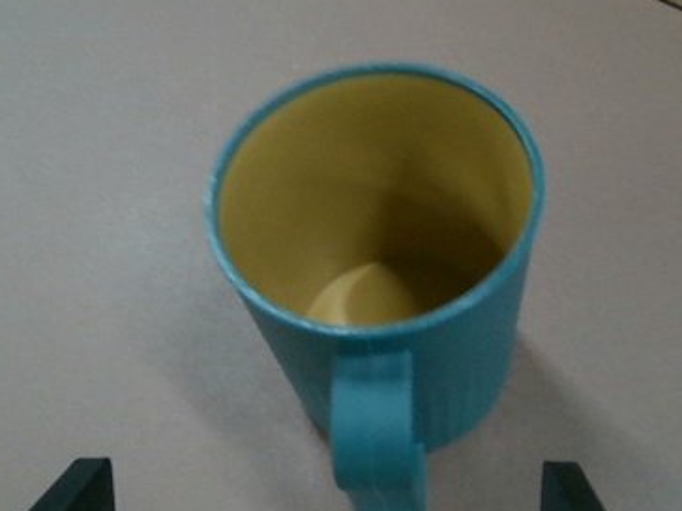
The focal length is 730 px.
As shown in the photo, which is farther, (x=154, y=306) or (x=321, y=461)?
(x=154, y=306)

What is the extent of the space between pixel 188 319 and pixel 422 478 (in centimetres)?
12.0

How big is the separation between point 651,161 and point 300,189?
5.91 inches

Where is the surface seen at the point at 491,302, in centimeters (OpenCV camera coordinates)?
(3.4, 1.0, 16.2)

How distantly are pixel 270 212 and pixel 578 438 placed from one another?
121 mm

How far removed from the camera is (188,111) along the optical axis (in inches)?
13.29

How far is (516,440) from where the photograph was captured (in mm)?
233

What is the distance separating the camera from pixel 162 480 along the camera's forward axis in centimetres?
24.3

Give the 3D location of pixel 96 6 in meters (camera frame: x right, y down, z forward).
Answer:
(-0.132, -0.135, 0.392)

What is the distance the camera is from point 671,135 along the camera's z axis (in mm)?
291

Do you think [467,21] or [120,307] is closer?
[120,307]

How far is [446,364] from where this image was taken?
0.174 m

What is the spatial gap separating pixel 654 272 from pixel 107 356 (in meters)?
0.202

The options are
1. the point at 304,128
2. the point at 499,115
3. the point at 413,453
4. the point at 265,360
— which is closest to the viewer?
the point at 413,453

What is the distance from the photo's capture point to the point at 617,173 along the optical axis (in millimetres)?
285

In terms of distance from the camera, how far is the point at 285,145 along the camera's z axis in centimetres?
21.2

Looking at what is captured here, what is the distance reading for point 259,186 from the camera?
21.0cm

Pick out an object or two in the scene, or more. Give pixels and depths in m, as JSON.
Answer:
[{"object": "handle", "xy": [375, 437], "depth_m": 0.156}]
